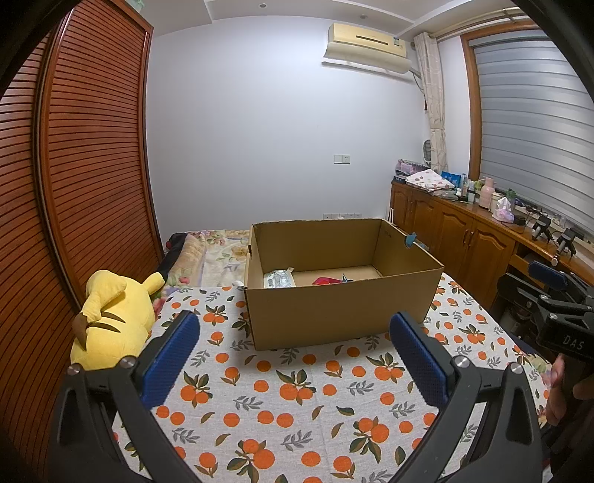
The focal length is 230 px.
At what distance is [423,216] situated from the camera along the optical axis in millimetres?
1785

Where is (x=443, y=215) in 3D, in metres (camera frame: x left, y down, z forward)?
(-1.165, -0.248, 1.510)

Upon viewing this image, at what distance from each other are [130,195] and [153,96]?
1471mm

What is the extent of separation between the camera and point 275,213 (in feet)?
7.313

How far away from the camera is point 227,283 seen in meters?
0.956

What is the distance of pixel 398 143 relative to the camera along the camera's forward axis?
2068 mm

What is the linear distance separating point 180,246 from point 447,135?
2436mm

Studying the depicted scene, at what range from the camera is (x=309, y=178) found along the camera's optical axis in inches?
83.89

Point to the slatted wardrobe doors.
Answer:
(74, 185)

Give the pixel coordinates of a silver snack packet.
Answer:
[278,278]

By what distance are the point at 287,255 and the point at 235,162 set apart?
1.731m

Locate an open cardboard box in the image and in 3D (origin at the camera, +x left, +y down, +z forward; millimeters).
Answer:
(334, 315), at (-54, 97, 308)

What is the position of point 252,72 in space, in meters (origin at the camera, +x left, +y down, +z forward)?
(0.391, -1.585, 1.607)

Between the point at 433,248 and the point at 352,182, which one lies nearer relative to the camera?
the point at 433,248

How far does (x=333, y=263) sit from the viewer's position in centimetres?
53.8

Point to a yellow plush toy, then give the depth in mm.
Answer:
(111, 315), 427 mm

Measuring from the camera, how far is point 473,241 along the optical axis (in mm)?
1212

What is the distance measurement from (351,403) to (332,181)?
2.130m

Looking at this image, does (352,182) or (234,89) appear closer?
(234,89)

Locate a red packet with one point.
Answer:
(326, 280)

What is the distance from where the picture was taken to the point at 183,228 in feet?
7.008

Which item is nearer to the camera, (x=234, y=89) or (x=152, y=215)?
(x=152, y=215)
